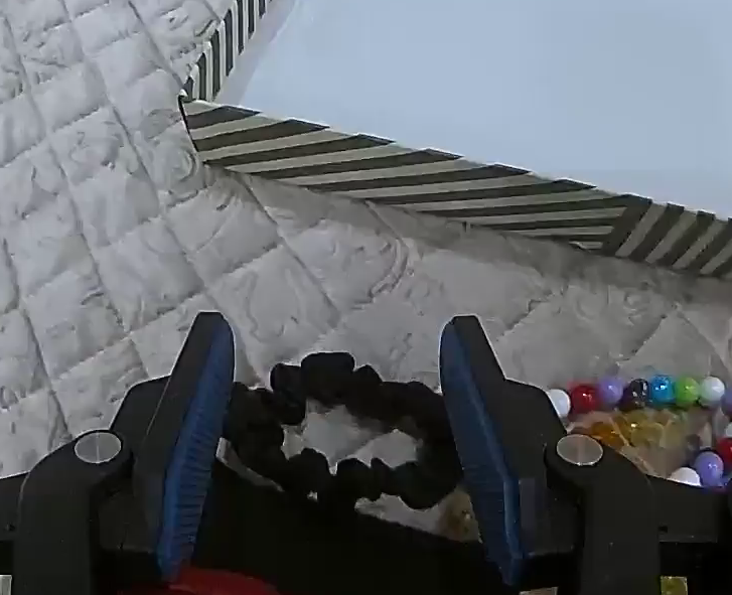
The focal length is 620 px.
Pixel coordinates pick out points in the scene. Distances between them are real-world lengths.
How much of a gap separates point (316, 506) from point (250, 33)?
0.579 feet

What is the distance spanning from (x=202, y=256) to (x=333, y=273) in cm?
4.5

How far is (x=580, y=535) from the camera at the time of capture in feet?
0.23

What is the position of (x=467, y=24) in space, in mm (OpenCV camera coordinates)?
(46, -117, 250)

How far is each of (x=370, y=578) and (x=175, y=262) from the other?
0.12 meters

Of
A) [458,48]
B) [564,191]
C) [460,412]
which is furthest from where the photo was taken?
[458,48]

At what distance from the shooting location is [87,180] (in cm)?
21.8

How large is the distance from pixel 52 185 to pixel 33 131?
0.115 ft

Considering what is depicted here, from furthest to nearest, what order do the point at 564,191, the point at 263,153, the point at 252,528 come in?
the point at 263,153 → the point at 564,191 → the point at 252,528

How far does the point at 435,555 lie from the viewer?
0.439 feet

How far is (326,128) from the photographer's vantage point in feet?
0.59

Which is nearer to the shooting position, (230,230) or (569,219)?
(569,219)

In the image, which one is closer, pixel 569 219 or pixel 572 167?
pixel 569 219

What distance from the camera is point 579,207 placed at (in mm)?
180

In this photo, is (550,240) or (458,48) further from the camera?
(458,48)

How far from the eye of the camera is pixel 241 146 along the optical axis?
0.653 ft

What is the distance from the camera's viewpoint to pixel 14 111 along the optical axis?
0.23 metres

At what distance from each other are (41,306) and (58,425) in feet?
0.15

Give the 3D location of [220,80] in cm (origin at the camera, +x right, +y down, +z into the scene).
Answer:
(-5.2, -7.7, 20.8)

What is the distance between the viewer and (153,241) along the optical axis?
0.675 feet

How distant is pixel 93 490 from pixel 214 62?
0.555ft

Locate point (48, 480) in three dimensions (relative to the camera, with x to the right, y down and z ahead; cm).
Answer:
(-4.1, 2.6, 7.2)

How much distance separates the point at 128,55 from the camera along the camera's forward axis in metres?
0.25
